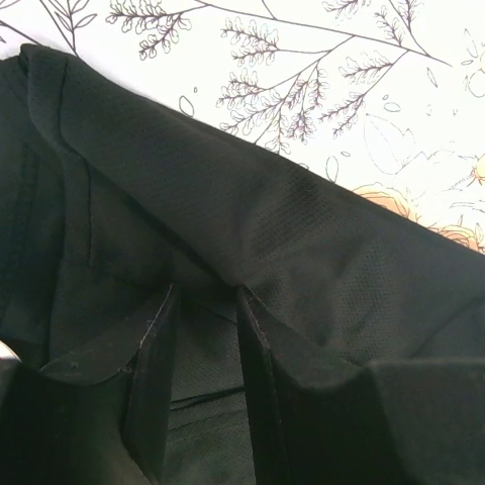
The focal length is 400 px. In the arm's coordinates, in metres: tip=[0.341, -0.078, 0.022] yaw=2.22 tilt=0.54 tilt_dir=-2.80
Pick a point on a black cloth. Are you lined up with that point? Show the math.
Black cloth: at (120, 197)
Going straight down, the gripper lands at: (203, 291)
Gap right in the image ≈ -0.029 m
Gap up in the image ≈ 0.037 m
Image right, in the arm's axes = (cos(yaw), sin(yaw)) = (cos(2.22), sin(2.22)) = (-0.605, 0.797)
Image up, in the arm's axes = (-sin(yaw), cos(yaw)) = (-0.797, -0.605)
Move = gap right · image right + gap up · image up = -0.029 · (-0.605, 0.797) + 0.037 · (-0.797, -0.605) = (-0.012, -0.045) m
Target = tip + move = (0.341, -0.078) + (-0.012, -0.045) = (0.329, -0.123) m
Distance to move = √((-0.012)² + (-0.045)²) = 0.047 m
Lined up (within 0.02 m)? 0.047 ≥ 0.02, so no
